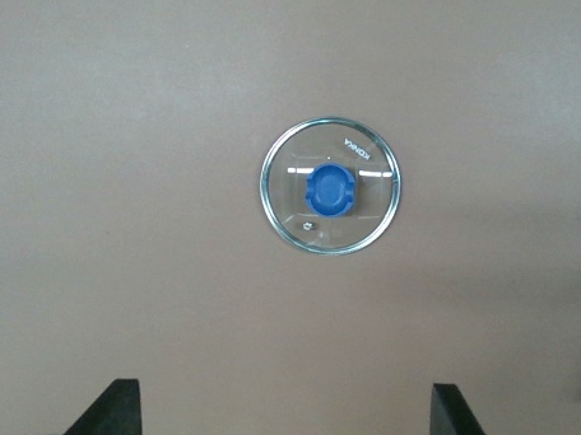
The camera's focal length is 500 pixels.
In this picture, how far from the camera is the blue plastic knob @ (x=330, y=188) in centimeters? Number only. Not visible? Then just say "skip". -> 55.5
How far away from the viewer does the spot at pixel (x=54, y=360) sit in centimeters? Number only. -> 68.8
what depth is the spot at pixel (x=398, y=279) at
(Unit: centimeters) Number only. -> 62.9
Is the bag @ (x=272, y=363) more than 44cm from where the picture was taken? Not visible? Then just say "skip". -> skip
